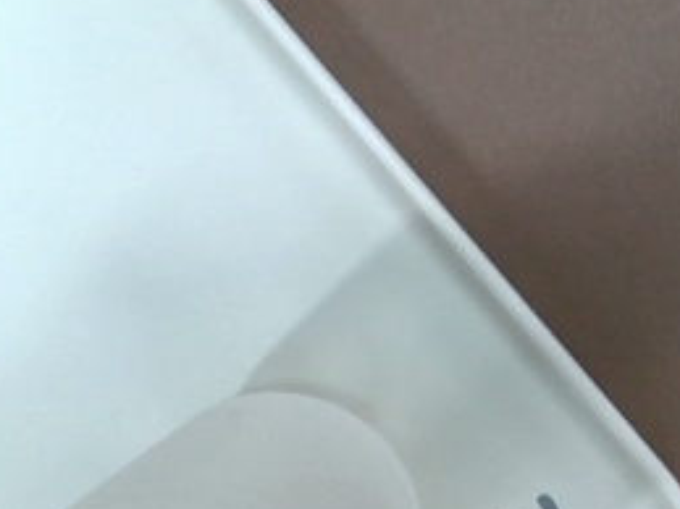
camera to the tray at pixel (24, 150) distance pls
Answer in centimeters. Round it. 23 cm
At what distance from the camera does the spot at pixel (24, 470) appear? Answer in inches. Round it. 10 in
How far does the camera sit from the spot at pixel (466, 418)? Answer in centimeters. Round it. 22 cm
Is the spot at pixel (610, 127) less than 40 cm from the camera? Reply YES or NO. YES
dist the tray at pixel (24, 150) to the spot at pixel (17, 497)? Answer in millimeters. 84 mm
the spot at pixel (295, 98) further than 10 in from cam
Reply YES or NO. NO
